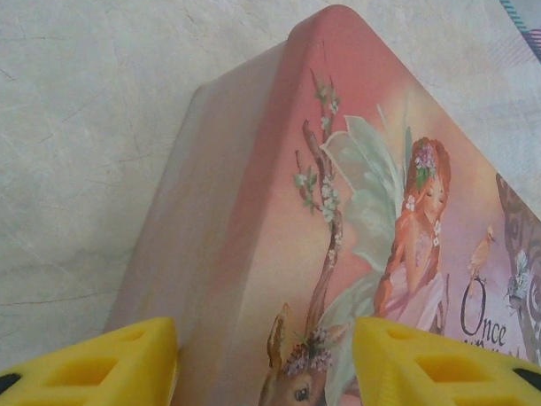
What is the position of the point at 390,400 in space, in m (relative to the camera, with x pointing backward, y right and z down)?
(-0.069, 0.024, 0.039)

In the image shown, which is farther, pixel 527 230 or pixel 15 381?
pixel 527 230

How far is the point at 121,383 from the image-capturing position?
60 mm

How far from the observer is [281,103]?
0.096 metres

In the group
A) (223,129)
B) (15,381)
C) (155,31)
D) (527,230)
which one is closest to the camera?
(15,381)

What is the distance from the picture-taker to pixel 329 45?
99 millimetres

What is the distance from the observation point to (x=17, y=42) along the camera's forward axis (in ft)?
0.402

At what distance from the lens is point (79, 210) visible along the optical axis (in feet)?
0.446

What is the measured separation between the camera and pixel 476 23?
357 mm

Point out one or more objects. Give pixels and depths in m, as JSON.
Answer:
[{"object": "tin", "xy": [365, 167], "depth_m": 0.108}, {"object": "marbled table", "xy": [81, 105], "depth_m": 0.136}]

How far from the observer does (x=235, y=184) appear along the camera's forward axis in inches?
3.92

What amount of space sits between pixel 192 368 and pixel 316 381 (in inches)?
1.40

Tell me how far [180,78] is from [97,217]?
0.241 feet

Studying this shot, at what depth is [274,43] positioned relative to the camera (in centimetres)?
19.5

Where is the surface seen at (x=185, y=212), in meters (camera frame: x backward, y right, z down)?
(-0.120, -0.030, 0.003)

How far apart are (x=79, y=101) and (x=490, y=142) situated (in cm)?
40.7

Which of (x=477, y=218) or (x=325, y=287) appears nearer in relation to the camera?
(x=325, y=287)

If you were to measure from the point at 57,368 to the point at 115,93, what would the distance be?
11.3 centimetres
